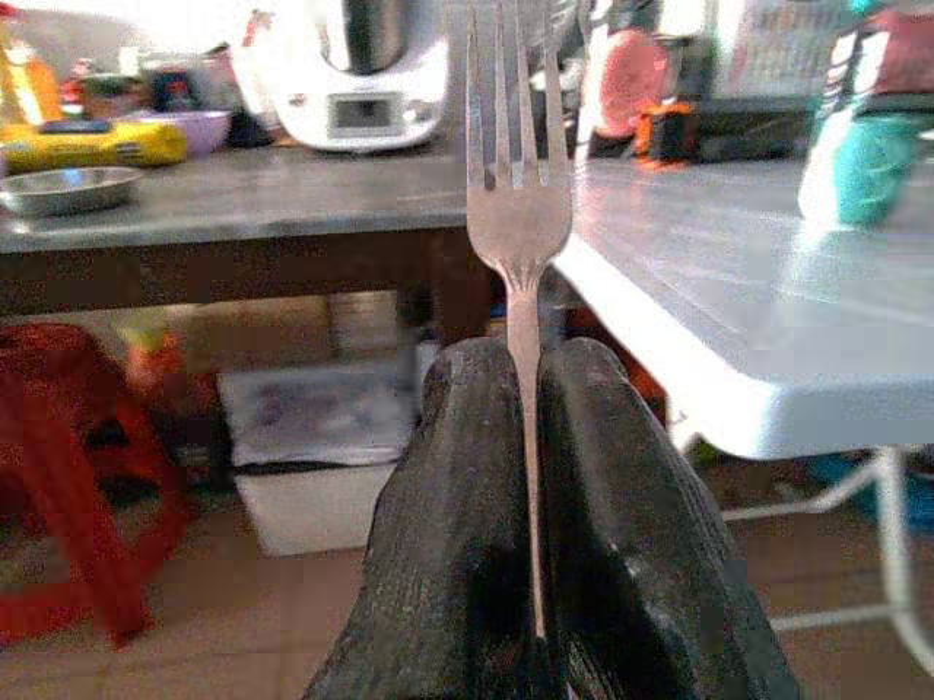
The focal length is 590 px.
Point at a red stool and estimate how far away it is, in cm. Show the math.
Position in the image: (63, 390)
Endpoints: (96, 341), (96, 614)
Span in pixels = 614 - 341 = 273 px
Physical span ~ 43.0 cm
Depth = focal length * physical span / span in pixels = 590 * 43.0 / 273 = 92.9 cm
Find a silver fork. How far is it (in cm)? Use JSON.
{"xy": [517, 218], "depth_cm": 12.1}
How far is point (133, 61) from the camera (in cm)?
110.4
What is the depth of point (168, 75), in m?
1.073
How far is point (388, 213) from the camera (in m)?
0.622
